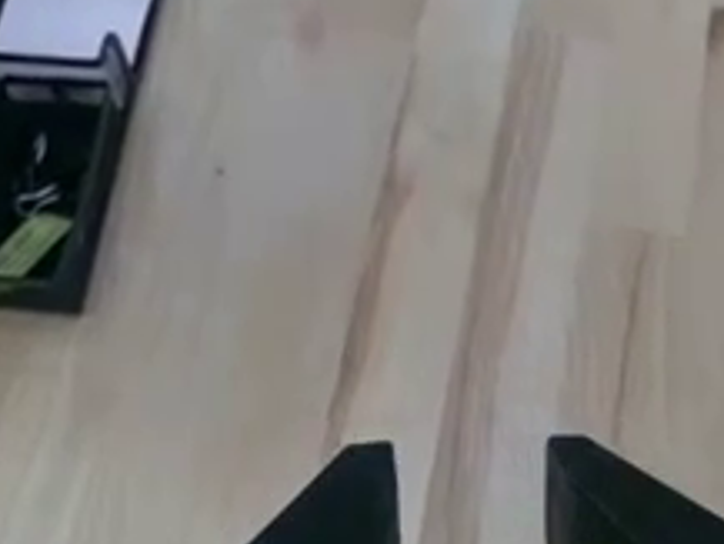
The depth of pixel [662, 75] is 21 in.
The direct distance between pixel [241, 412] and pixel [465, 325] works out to 4 in.
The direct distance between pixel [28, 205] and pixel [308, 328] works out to 6 in.
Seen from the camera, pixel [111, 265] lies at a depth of 20 in.
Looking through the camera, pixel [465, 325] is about 19 in away.
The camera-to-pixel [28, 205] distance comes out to 20 in.
